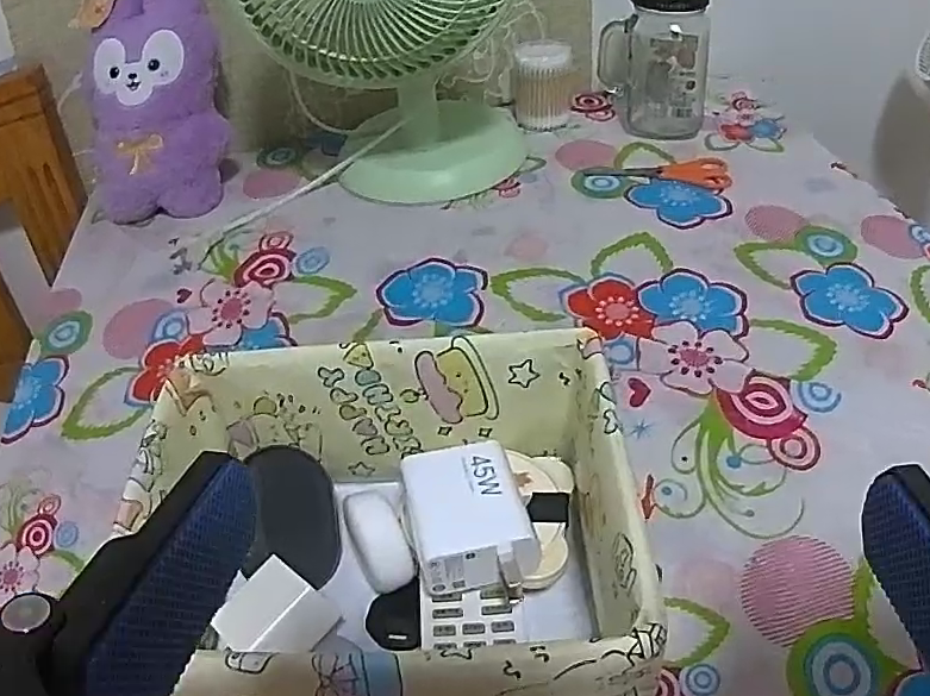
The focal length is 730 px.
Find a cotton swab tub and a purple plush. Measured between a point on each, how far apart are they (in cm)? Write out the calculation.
Cotton swab tub: at (544, 85), depth ≈ 69.1 cm
Purple plush: at (155, 108), depth ≈ 54.7 cm
Offset in the image plane ≈ 33.1 cm
Depth offset = 69.1 - 54.7 = 14.4 cm
Total distance = sqrt(offset in the image plane^2 + depth offset^2) = sqrt(33.1^2 + 14.4^2) = 36.1 cm
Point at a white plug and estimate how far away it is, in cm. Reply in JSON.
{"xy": [280, 608], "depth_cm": 26.1}
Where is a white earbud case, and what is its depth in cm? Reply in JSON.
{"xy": [381, 537], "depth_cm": 28.7}
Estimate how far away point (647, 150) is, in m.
0.669
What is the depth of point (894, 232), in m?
0.553
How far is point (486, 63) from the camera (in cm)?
73.9
